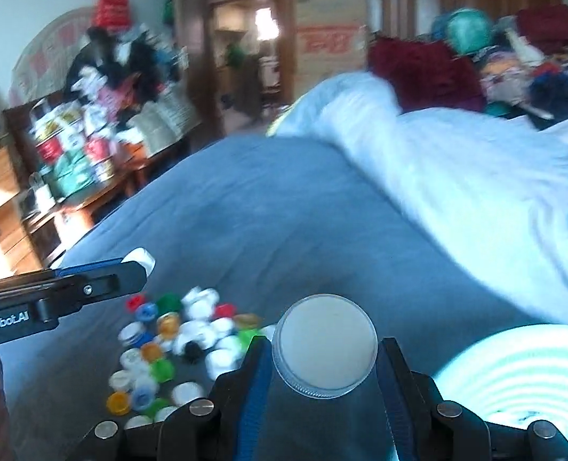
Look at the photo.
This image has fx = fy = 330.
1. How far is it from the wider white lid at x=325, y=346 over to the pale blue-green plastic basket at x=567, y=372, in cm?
In the real scene, the wider white lid at x=325, y=346 and the pale blue-green plastic basket at x=567, y=372 are separated by 34.7 cm, point to point.
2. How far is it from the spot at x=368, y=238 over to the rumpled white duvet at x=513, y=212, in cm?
In the real scene, the spot at x=368, y=238 and the rumpled white duvet at x=513, y=212 are separated by 31.2 cm, point to point.
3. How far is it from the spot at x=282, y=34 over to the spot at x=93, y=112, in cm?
In the real scene, the spot at x=282, y=34 and the spot at x=93, y=112 are separated by 114.4 cm, point to point.
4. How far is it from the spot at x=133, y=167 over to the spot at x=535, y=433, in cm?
In the real scene, the spot at x=133, y=167 and the spot at x=535, y=433 are separated by 174.5 cm, point to point.
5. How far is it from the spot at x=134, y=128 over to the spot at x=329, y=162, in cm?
In the real scene, the spot at x=134, y=128 and the spot at x=329, y=162 are separated by 111.1 cm, point to point.
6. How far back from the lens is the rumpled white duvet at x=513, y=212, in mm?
The camera sees the rumpled white duvet at x=513, y=212 at a depth of 543 mm.
